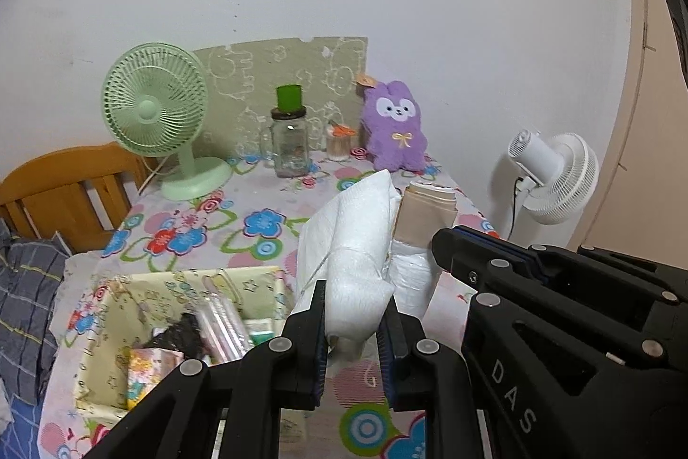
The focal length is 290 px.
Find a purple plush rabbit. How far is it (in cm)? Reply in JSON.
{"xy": [397, 127], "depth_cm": 60.1}
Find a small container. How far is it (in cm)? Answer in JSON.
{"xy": [340, 143], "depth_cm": 64.4}
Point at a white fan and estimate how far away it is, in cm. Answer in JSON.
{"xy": [556, 177], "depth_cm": 65.7}
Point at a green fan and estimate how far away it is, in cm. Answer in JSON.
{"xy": [158, 115], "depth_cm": 38.9}
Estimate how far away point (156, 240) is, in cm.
42.9
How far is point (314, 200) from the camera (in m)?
0.532
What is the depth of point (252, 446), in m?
0.041
